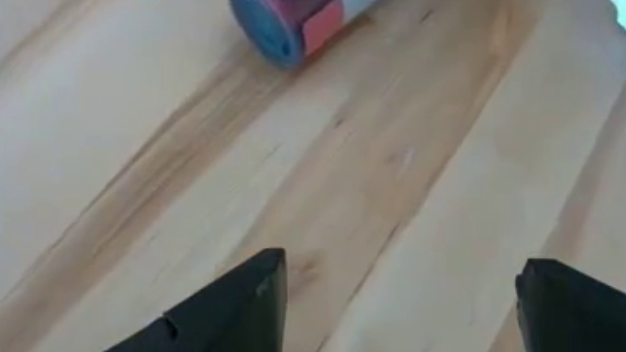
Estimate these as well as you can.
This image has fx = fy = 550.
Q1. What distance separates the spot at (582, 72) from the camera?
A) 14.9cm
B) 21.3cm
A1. B

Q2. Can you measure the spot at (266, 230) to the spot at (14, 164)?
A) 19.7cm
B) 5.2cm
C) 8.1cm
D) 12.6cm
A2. C

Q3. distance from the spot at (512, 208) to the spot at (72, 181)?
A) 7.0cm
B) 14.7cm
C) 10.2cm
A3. B

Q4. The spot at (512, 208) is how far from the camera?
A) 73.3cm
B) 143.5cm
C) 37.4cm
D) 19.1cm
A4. D

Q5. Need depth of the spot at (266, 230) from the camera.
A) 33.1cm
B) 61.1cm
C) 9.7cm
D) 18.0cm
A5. D

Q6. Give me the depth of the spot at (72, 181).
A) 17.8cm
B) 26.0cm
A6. A

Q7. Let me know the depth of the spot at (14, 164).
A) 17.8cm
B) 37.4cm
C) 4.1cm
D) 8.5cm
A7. A

